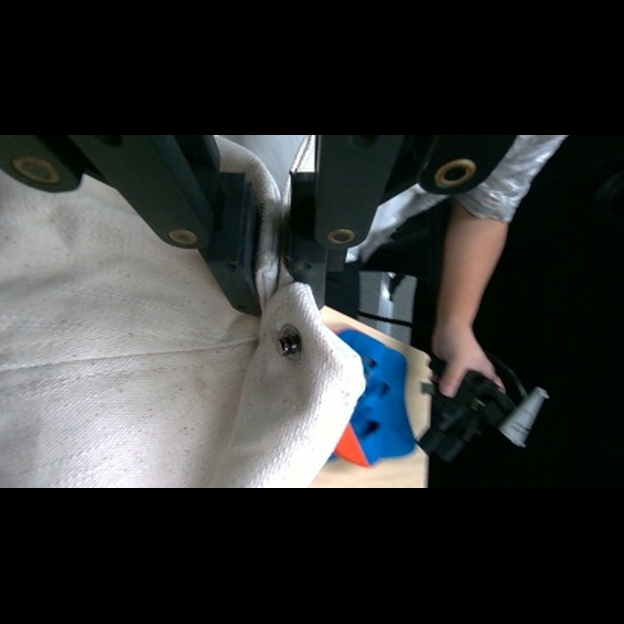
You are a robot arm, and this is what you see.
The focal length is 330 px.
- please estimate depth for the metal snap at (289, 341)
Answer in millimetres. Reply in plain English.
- Seen from the camera, the metal snap at (289, 341) lies at a depth of 88 mm.
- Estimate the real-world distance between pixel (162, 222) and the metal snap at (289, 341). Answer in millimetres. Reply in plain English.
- Between pixel (162, 222) and the metal snap at (289, 341), the distance is 41 mm.
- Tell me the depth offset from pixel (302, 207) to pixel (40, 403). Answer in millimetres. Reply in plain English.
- The extra depth of pixel (40, 403) over pixel (302, 207) is 49 mm.
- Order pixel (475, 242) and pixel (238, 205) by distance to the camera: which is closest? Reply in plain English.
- Of pixel (475, 242) and pixel (238, 205), the camera is closer to pixel (238, 205).
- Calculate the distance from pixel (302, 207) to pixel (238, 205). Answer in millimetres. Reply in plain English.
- The estimated distance from pixel (238, 205) to pixel (302, 207) is 16 mm.
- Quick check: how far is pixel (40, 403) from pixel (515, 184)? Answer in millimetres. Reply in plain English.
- The distance from pixel (40, 403) to pixel (515, 184) is 588 mm.
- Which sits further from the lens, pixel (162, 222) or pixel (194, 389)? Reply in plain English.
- Of pixel (194, 389) and pixel (162, 222), the more remote from the camera is pixel (194, 389).
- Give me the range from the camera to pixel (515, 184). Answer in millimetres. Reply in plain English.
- The scene depth at pixel (515, 184) is 488 mm.
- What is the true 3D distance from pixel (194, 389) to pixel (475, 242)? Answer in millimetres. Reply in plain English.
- The vector from pixel (194, 389) to pixel (475, 242) has a length of 516 mm.
